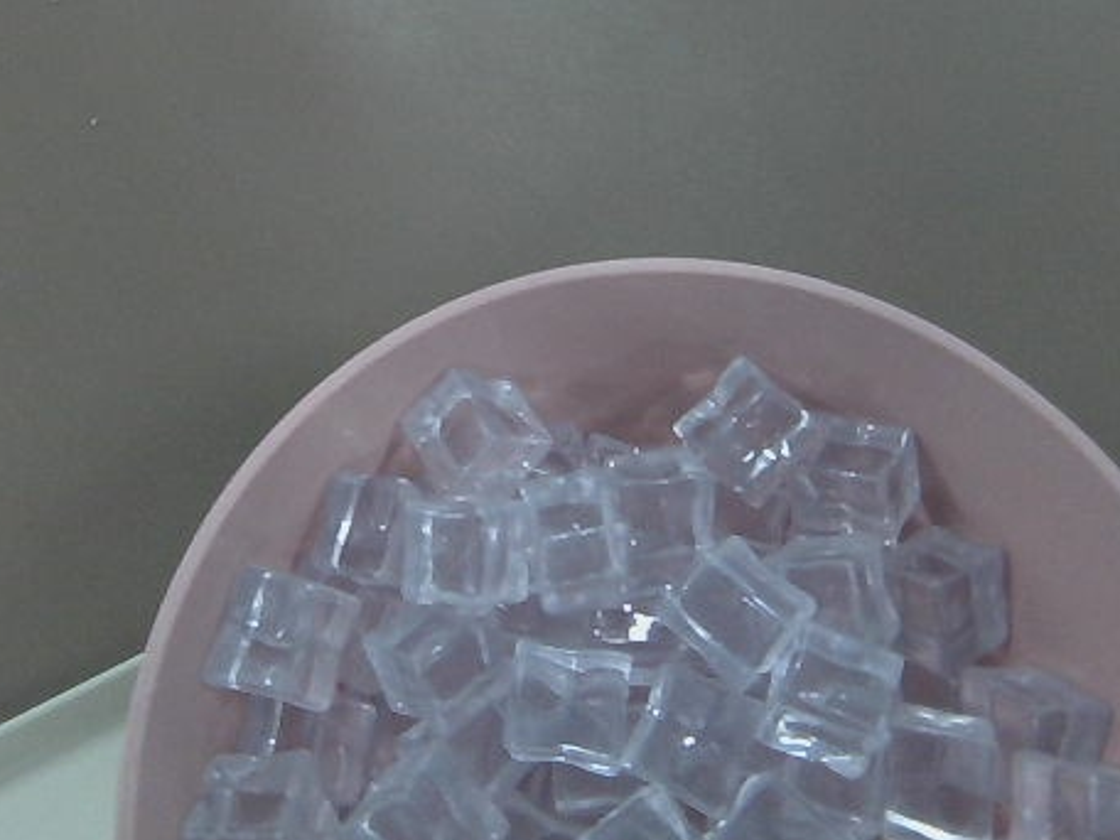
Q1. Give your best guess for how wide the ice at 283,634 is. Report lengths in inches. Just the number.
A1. 1.0

